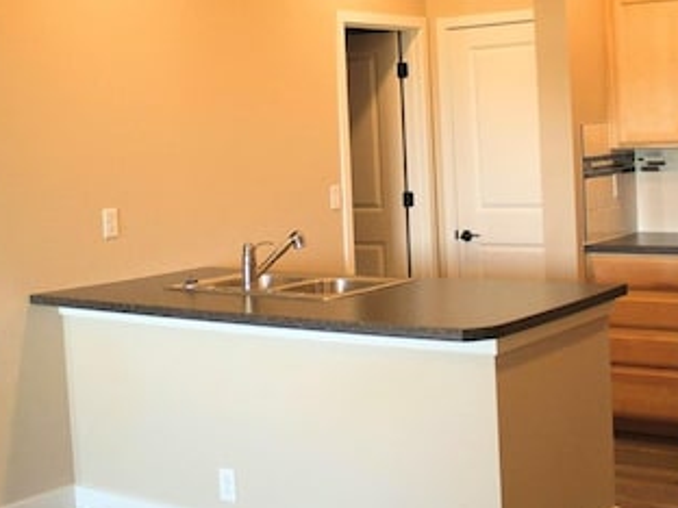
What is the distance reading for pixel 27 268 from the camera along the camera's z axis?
439 centimetres

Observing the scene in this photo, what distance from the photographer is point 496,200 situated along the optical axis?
632cm

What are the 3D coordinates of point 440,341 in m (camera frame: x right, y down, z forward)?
(0.28, 0.24, 3.47)

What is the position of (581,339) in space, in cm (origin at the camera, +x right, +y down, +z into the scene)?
(75, 26, 391)

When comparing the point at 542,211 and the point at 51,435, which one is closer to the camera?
the point at 51,435

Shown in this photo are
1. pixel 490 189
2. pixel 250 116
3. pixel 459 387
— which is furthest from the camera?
pixel 490 189

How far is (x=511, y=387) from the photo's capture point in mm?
3540

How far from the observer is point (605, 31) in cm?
566

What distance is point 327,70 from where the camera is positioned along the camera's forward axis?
571 cm

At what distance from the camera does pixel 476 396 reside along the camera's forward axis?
11.5 ft

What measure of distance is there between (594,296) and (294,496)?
1.14m

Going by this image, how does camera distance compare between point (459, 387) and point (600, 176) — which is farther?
point (600, 176)

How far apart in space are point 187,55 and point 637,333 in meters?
2.27

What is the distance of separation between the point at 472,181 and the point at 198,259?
188cm

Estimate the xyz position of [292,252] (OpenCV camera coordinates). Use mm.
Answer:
(-214, -6, 5586)

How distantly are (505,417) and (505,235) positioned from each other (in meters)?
2.87

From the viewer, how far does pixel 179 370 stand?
4.22 meters

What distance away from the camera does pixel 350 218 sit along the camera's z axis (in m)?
5.86

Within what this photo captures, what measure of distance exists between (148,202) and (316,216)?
1064 millimetres

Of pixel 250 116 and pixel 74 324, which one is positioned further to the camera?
pixel 250 116

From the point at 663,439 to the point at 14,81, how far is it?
315 centimetres

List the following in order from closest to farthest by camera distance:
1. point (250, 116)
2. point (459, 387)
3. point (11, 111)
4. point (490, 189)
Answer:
1. point (459, 387)
2. point (11, 111)
3. point (250, 116)
4. point (490, 189)

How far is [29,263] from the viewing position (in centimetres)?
439
